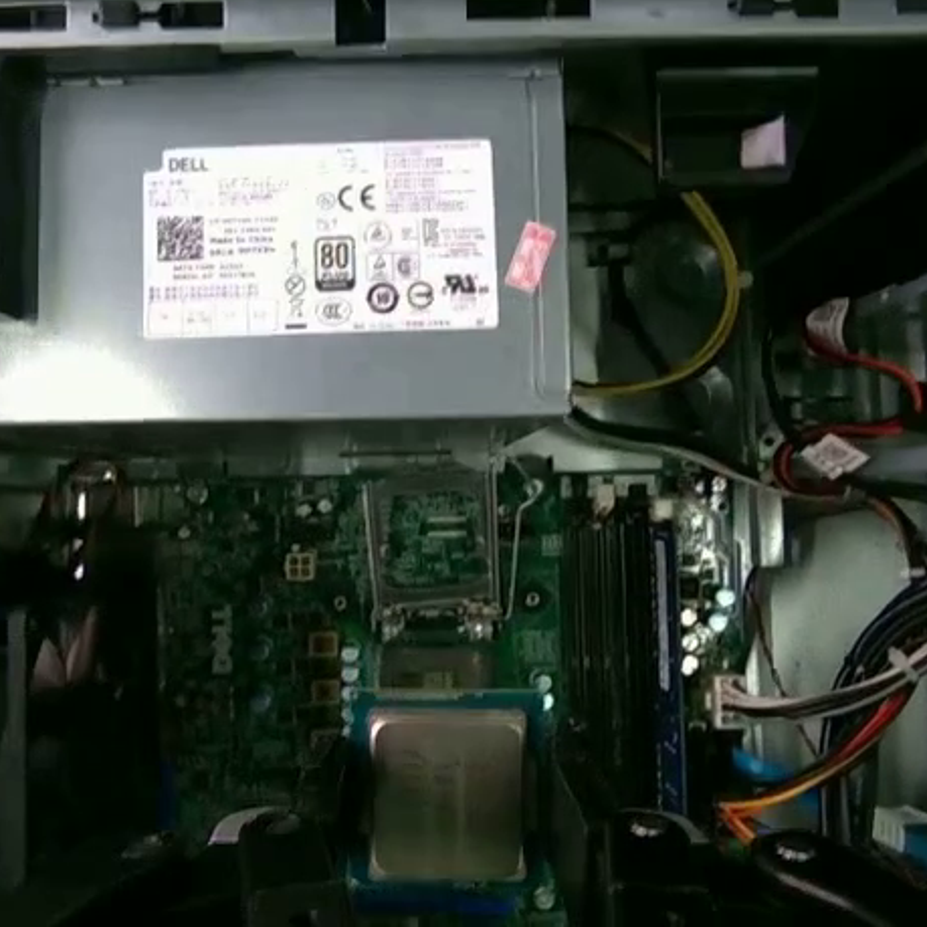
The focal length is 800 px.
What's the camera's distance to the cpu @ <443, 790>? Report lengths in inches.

Roughly 5.9 in.

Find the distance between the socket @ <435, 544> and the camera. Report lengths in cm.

31.3 cm, roughly.

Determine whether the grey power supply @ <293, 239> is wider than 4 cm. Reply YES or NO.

YES

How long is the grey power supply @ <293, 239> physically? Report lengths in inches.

Somewhere around 4.5 in.

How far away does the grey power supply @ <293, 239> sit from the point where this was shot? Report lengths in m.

I'd say 0.176 m.

